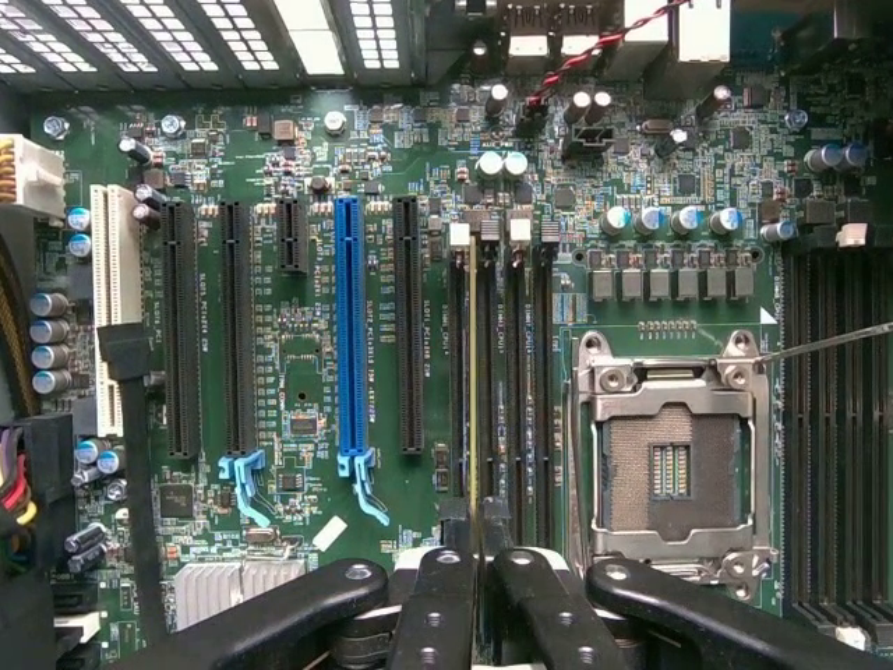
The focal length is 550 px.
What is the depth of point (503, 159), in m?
0.201
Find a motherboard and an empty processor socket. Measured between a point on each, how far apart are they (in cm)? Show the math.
Motherboard: at (307, 349), depth ≈ 20.2 cm
Empty processor socket: at (670, 452), depth ≈ 20.3 cm
Offset across the image ≈ 13.9 cm
Depth offset = 20.3 − 20.2 = 0.1 cm
Straight-line distance = √(offset across the image² + depth offset²) = √(13.9² + 0.1²) = 13.9 cm
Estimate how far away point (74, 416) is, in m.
0.198
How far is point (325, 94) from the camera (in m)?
0.200
